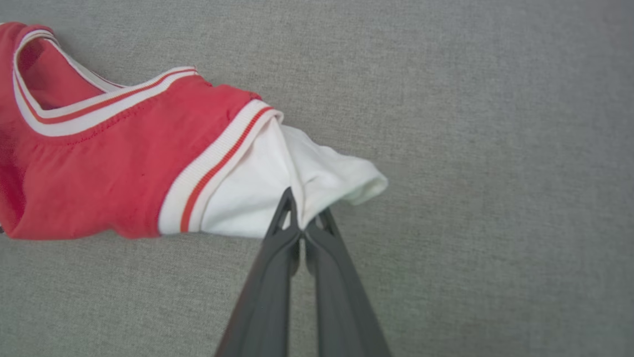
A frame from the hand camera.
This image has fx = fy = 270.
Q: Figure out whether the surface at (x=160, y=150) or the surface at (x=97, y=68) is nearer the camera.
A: The surface at (x=160, y=150).
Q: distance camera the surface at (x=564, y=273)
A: 0.153 metres.
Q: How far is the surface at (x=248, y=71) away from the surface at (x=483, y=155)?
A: 0.165 metres.
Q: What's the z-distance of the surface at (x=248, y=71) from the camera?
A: 0.191 metres.
